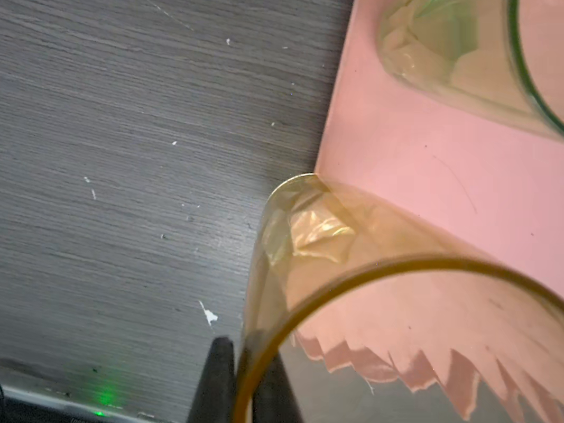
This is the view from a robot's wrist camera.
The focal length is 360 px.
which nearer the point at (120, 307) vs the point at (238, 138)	The point at (238, 138)
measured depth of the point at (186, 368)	11.5 inches
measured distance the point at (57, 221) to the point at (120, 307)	3.0 inches
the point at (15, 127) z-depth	8.7 inches
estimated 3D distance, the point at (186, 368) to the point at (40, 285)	5.1 inches
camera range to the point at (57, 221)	9.7 inches
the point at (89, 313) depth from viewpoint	10.7 inches
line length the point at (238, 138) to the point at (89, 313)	6.8 inches
